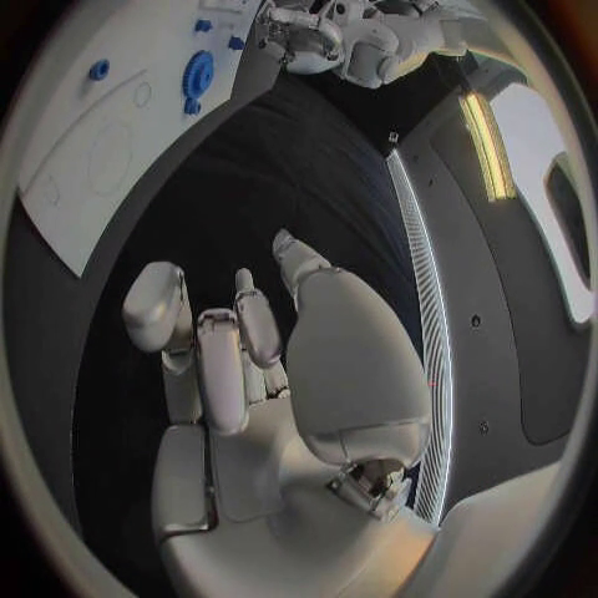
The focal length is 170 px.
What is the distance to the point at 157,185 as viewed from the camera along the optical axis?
0.634 feet
